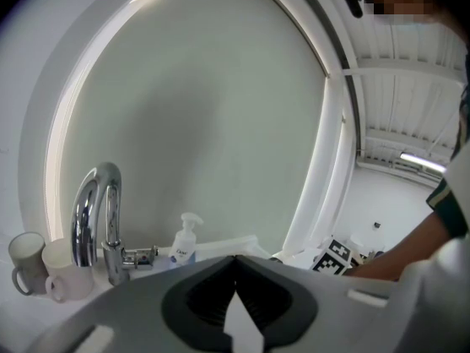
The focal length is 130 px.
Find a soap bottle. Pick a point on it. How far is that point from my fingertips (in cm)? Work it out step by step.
Where the fingertips would meet: at (238, 254), depth ~ 11.0 cm
Soap bottle: at (183, 241), depth ~ 24.9 cm
Forward = object depth - fingertip depth = 24.9 - 11.0 = 13.9 cm
Right of the fingertips ~ -10.4 cm
Down from the fingertips ~ 4.3 cm
Total distance = sqrt(forward**2 + right**2 + down**2) = sqrt(13.9**2 + (-10.4)**2 + 4.3**2) = 17.9 cm
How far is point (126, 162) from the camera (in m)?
0.310
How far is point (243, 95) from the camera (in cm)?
47.6
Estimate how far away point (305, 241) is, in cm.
109.4
